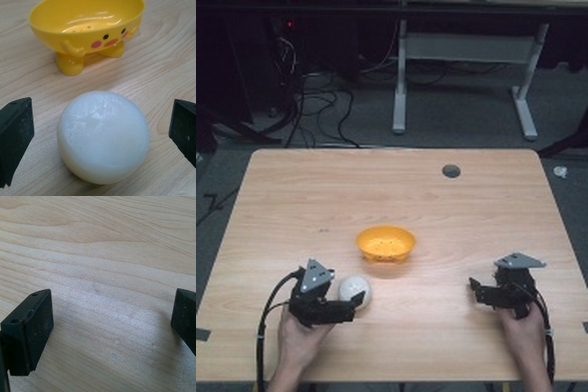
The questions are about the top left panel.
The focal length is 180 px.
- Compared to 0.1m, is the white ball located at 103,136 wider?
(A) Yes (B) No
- B
